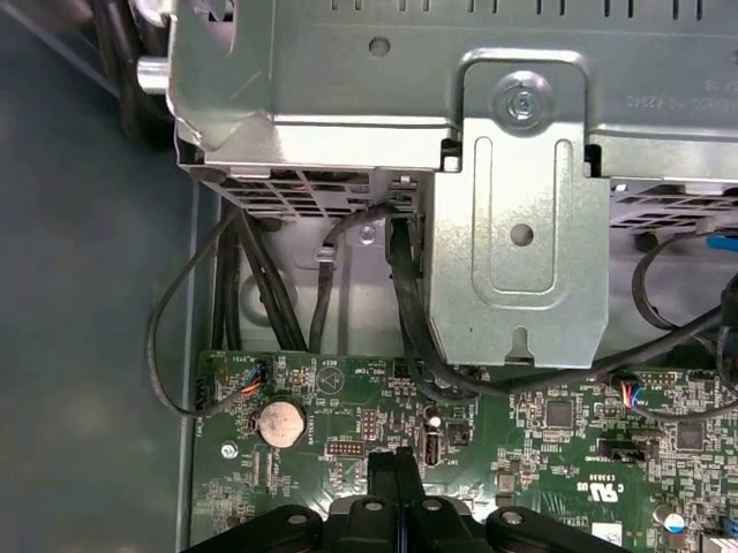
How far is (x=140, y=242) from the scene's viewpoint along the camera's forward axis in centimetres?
15.9

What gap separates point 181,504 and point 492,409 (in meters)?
0.143

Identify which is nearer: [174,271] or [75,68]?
[75,68]

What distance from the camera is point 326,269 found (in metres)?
0.220

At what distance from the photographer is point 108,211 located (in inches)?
5.50

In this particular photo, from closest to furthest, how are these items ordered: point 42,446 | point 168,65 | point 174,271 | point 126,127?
point 168,65 < point 42,446 < point 126,127 < point 174,271

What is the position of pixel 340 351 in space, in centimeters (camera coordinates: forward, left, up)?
(21.8, 1.2, -3.4)

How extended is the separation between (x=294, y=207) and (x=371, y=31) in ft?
0.271

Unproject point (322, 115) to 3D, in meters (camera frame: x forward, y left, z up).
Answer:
(0.127, 0.012, 0.046)

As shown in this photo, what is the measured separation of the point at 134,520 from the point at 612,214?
21.2 centimetres

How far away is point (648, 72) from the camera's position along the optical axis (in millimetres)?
125

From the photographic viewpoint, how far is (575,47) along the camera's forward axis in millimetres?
125

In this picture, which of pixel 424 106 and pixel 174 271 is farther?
pixel 174 271

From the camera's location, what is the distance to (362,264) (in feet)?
0.724

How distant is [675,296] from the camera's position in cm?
21.7

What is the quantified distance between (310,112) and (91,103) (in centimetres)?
6.3

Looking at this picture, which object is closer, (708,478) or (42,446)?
(42,446)

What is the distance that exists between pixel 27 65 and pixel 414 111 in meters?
0.095

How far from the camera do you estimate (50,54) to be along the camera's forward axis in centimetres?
11.3

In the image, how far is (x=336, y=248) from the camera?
21.9 centimetres

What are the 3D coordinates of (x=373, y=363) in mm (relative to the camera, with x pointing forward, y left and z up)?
(205, -3, -37)

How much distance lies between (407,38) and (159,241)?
11.4 centimetres

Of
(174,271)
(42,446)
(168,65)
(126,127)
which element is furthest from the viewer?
(174,271)
